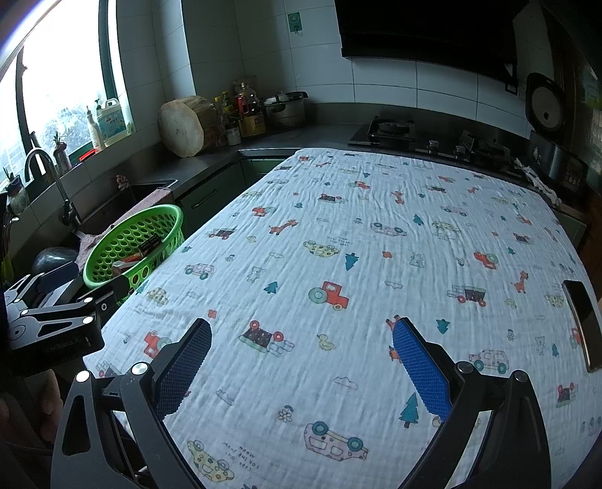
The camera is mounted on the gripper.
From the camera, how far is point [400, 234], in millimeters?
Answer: 319 millimeters
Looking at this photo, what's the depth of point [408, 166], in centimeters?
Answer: 52.0 centimeters
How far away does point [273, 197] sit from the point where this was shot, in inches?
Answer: 17.7 inches
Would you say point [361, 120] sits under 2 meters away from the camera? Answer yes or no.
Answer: yes
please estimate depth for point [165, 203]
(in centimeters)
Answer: 61.1 centimeters
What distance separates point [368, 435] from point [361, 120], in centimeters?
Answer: 127.0 centimeters
